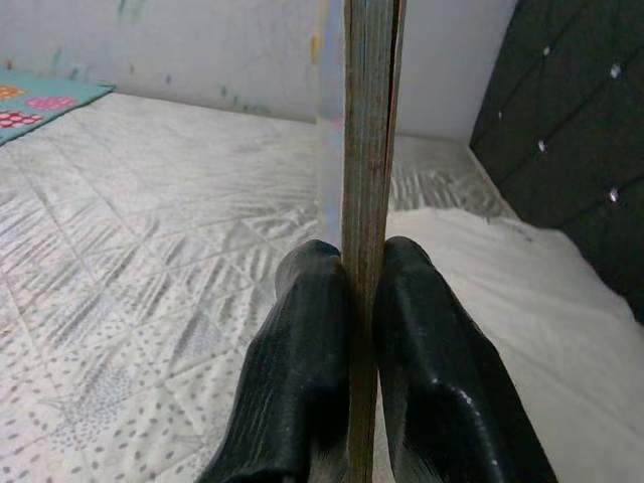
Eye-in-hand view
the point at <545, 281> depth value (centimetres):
50
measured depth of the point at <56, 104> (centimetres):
121
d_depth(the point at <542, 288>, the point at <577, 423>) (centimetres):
14
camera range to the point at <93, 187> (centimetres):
85
